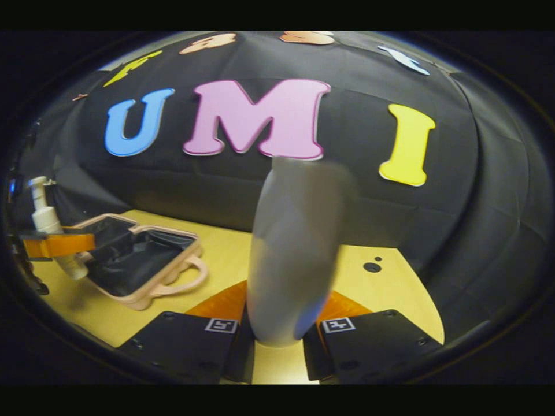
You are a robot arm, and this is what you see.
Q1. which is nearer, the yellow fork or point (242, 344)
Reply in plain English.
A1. I'd need a view that shows the yellow fork, and this one doesn't.

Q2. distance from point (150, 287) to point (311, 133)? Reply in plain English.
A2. I get 19.1 in.

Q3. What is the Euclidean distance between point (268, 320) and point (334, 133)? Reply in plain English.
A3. It's about 16.0 in.

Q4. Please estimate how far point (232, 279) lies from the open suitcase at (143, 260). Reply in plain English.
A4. Approximately 9.4 in.

